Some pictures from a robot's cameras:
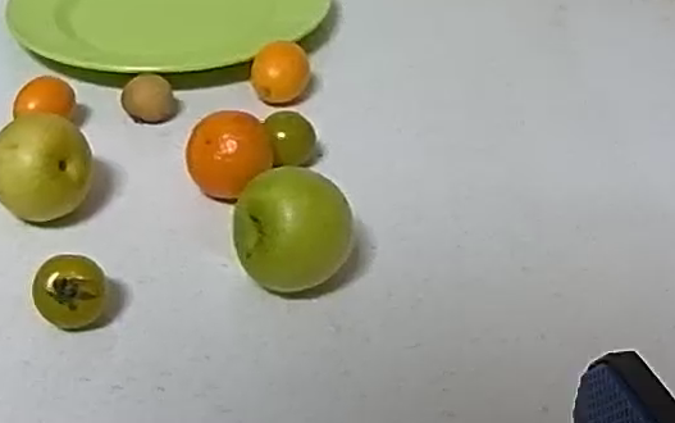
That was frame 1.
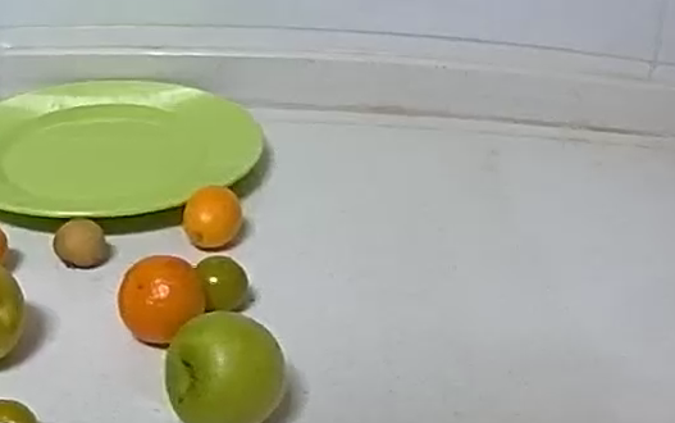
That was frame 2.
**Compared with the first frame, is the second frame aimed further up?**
yes

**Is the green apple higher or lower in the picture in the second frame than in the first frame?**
lower

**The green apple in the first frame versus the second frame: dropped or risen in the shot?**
risen

